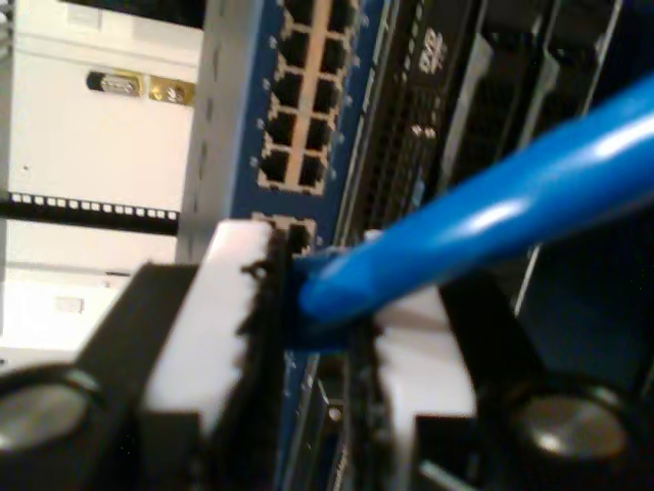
How far apart are the spot at pixel (311, 443) and the spot at pixel (228, 257) in real space, point to point? Roughly is fine. -> They're about 175 mm apart.
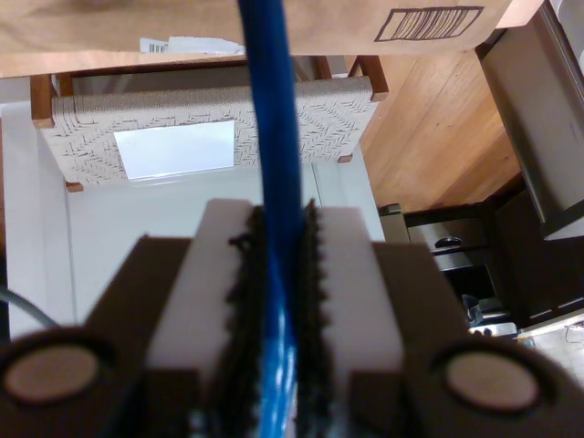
How far apart are the spot at pixel (338, 85) and the spot at pixel (198, 126) in real space, point to point? Roughly is fine. -> They're about 409 mm apart.
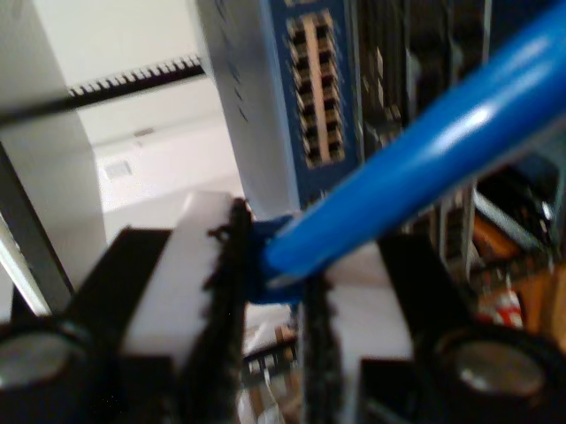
How far apart are the spot at pixel (119, 267) and the blue switch near (292, 98) in real space, point to point? Roughly is fine. -> They're about 235 mm apart.
